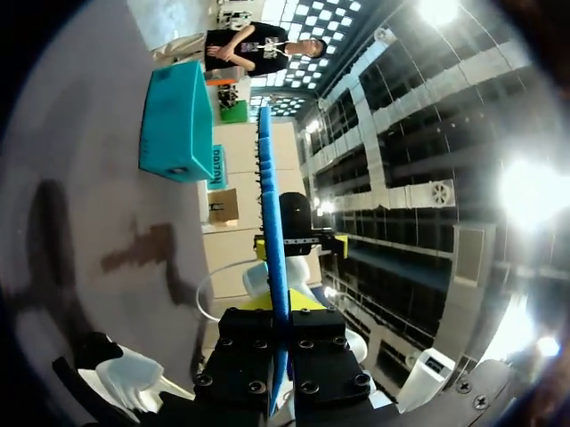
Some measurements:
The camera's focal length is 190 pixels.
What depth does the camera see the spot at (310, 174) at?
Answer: 27.7 ft.
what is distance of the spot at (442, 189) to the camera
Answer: 11.0 ft.
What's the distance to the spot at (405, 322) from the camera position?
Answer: 14.3 ft.
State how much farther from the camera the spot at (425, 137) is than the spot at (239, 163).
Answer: 3.7 ft.
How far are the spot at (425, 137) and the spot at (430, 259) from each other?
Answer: 10.9 ft.
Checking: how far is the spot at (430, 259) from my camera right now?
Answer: 12.9 ft.
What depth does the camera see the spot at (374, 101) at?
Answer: 15.2 ft.
